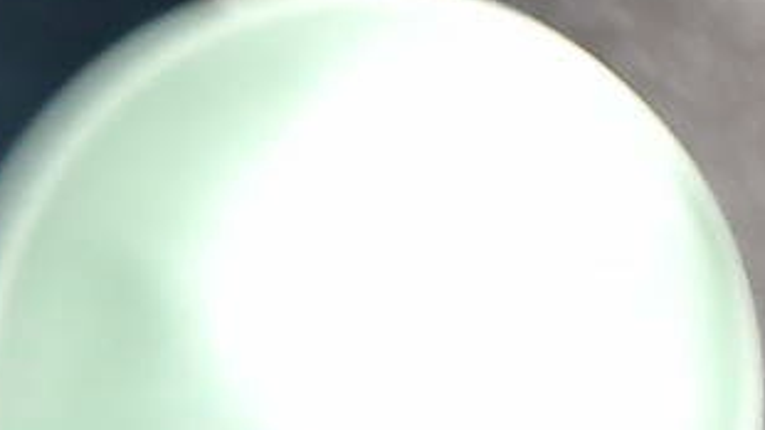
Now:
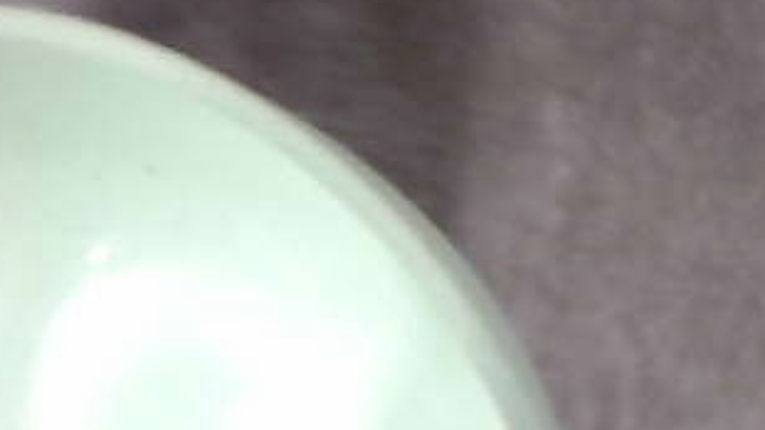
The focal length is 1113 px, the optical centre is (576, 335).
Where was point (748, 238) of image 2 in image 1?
out of view
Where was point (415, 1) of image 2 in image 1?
hidden
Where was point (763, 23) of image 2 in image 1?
out of view
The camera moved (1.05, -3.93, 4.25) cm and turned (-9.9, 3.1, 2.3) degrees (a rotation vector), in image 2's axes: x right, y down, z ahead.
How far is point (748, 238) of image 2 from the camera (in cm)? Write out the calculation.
Same point in image 1: out of view, so can't triangulate
Depth by eye ≈ 18.3 cm
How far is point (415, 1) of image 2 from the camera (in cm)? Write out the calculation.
Same point in image 1: hidden, so can't triangulate
Depth by eye ≈ 18.4 cm
